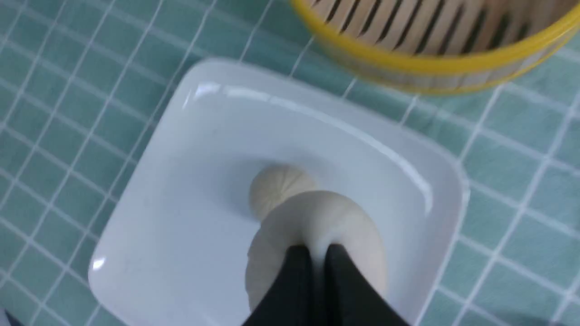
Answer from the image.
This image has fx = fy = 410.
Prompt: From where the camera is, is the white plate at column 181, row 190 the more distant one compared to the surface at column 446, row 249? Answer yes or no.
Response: Yes

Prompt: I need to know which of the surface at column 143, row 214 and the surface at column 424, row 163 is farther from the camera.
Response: The surface at column 143, row 214

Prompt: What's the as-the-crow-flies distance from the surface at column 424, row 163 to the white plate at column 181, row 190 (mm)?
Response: 207 mm

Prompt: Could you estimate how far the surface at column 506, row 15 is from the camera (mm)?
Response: 295 mm

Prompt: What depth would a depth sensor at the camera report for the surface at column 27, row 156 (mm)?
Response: 433 mm

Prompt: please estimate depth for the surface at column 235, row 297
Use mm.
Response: 339 mm

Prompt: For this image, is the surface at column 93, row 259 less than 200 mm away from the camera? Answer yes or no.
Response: No

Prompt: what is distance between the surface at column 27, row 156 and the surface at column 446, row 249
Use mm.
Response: 420 mm

